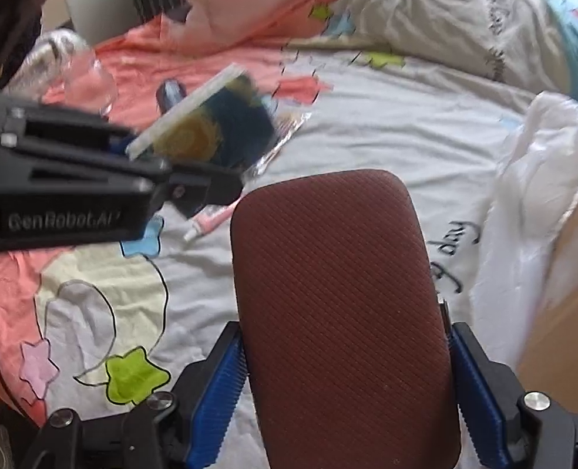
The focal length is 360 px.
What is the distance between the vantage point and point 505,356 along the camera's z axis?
21.3cm

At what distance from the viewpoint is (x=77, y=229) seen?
0.090m

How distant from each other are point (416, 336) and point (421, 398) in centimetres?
1.9

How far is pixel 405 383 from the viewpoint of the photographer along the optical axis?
3.65 inches

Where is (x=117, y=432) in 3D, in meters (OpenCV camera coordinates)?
(-0.044, 0.047, 0.071)

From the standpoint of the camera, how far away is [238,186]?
0.555 ft

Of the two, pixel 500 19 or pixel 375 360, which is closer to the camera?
pixel 375 360

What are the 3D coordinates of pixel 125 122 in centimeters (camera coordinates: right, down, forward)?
(-24.8, -16.4, 48.3)

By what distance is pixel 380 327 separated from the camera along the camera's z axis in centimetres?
9.8

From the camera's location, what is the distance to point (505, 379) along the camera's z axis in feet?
0.248

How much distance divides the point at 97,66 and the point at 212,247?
0.427 m

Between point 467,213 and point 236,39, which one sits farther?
point 236,39

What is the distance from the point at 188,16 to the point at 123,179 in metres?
0.675

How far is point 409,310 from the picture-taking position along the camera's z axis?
3.86 inches

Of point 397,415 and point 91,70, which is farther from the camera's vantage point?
point 91,70

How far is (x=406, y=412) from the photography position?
9.0 centimetres

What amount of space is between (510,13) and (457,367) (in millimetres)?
576

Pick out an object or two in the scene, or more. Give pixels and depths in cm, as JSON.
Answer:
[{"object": "red case", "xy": [340, 331], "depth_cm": 9.9}, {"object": "white bag", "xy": [528, 201], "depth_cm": 27.8}]
